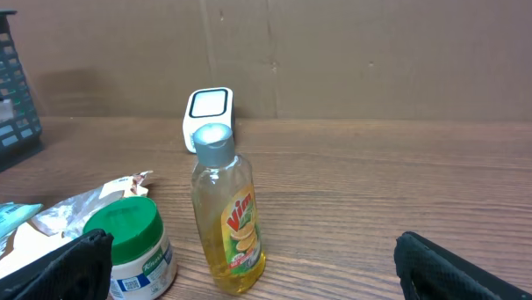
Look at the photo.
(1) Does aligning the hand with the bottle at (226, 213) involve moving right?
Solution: no
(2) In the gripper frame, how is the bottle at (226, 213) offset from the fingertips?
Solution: 1.1 inches to the left, 3.1 inches down and 4.4 inches forward
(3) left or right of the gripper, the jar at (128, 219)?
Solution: left
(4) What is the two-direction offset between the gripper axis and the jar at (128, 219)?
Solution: 4.8 inches to the left and 4.1 inches down
